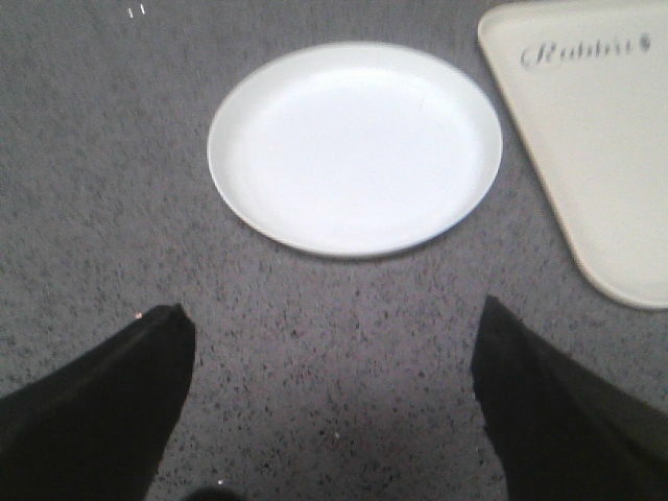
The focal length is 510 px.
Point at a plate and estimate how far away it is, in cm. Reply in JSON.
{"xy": [356, 148], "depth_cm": 34.4}
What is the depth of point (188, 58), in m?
0.408
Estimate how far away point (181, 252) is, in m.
0.304
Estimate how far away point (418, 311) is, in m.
0.273
